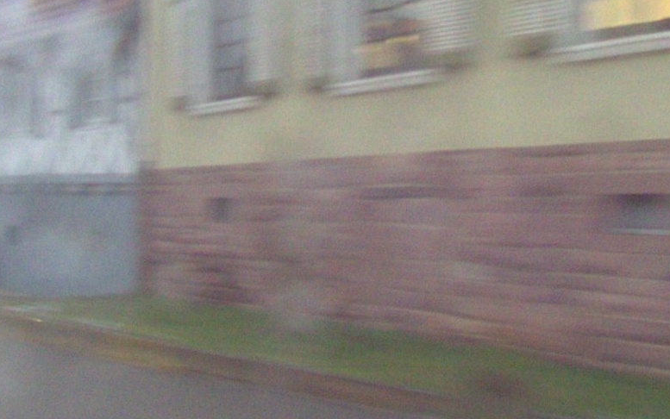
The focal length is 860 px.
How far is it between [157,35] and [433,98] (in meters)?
5.61

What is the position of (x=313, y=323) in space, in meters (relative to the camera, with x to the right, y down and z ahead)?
(-0.23, 1.18, 9.17)

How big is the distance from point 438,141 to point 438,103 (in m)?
0.37

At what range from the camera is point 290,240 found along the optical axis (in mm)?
8675

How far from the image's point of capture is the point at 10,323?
1011 cm

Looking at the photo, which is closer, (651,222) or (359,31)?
(651,222)

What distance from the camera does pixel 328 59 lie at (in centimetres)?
971

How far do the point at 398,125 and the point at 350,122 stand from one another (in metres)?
0.76

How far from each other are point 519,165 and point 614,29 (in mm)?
1425

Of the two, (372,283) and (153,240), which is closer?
(372,283)

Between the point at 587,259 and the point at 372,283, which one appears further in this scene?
the point at 372,283

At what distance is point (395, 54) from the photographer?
9.83 meters

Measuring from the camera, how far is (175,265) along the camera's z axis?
12.1m

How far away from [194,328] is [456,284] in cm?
300

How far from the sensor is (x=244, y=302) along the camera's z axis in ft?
35.7

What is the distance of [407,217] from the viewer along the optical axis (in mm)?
8804

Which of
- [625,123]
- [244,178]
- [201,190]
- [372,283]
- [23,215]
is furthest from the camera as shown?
[23,215]

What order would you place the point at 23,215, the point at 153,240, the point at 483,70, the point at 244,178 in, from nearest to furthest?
the point at 483,70
the point at 244,178
the point at 153,240
the point at 23,215

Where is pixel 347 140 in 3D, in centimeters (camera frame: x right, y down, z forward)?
(14, -75, 953)

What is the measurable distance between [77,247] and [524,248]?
9386 millimetres

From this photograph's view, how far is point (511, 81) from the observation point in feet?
25.9

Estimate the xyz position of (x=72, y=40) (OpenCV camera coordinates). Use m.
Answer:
(-4.25, -2.66, 14.03)

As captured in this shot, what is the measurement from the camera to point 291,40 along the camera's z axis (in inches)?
405
